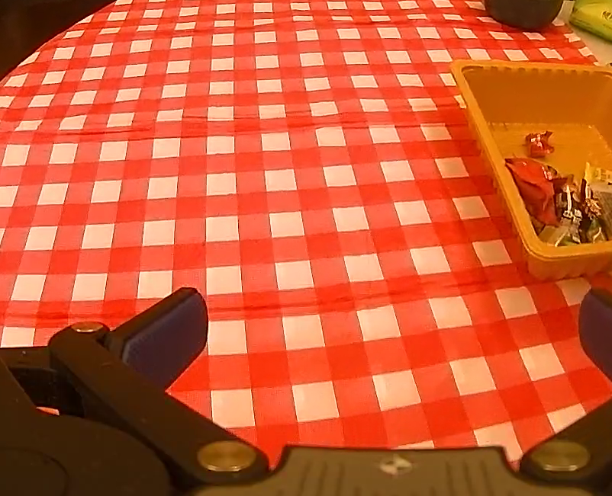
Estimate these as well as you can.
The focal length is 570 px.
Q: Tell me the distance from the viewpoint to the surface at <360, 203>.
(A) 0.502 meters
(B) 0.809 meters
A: A
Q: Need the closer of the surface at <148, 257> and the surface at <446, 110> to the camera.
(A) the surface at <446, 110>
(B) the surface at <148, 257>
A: B
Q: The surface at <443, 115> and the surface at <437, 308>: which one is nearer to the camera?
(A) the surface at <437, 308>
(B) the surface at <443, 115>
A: A
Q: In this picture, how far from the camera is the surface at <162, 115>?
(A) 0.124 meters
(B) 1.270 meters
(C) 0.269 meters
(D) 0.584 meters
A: D
